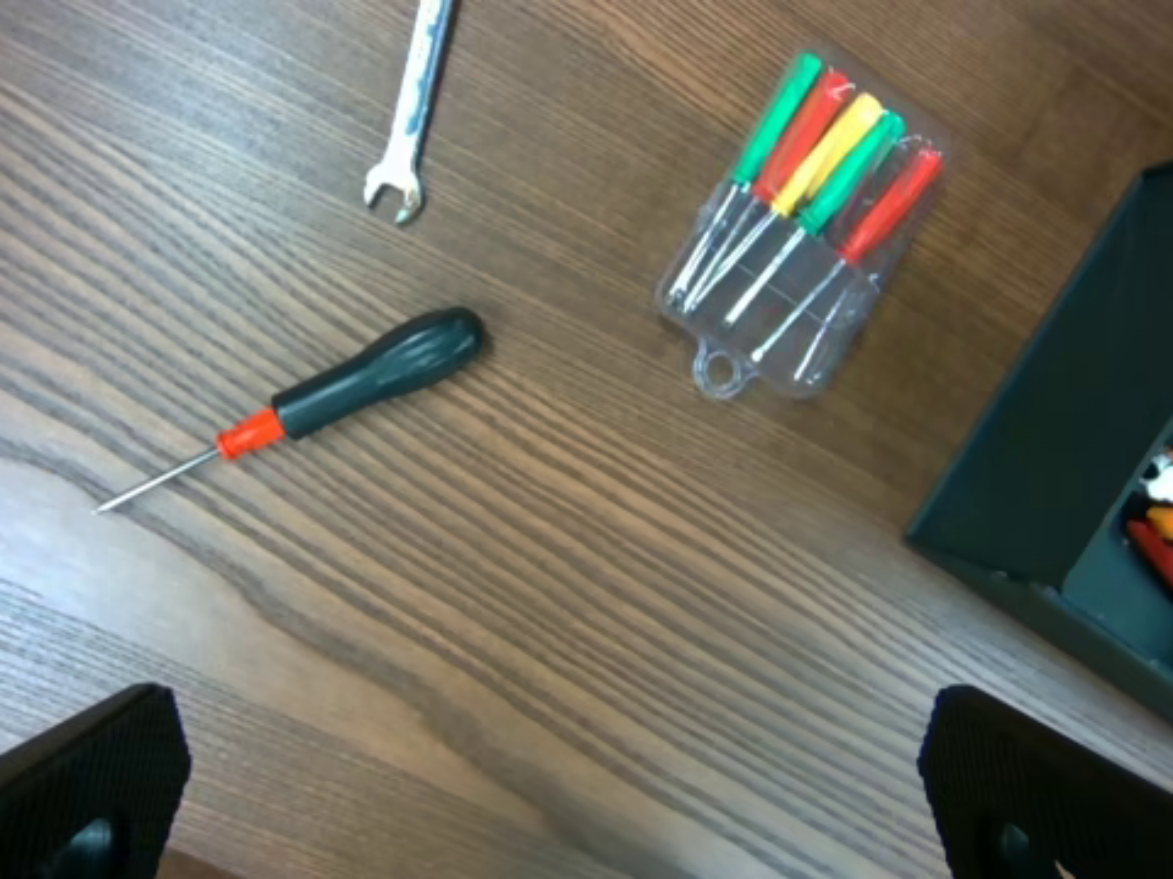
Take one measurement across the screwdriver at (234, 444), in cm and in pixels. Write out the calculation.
Actual span ≈ 14.9 cm
Endpoints: (102, 511), (480, 322)
Span in pixels = √((480 - 102)² + (511 - 322)²) = 423 px
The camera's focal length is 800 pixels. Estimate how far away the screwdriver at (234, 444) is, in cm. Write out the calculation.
Distance from the camera = focal length × actual span / span in pixels = 800 × 14.9 / 423 = 28.2 cm
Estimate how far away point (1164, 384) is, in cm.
25.1
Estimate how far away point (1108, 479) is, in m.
0.249
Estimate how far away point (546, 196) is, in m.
0.287
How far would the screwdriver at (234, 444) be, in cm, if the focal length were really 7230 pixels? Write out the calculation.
Distance from the camera = focal length × actual span / span in pixels = 7230 × 14.9 / 423 = 254.7 cm
